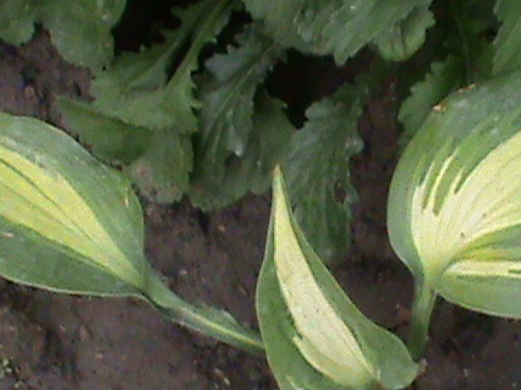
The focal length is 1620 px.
the leaf stem @ (202,317) width ... 0.4 inches
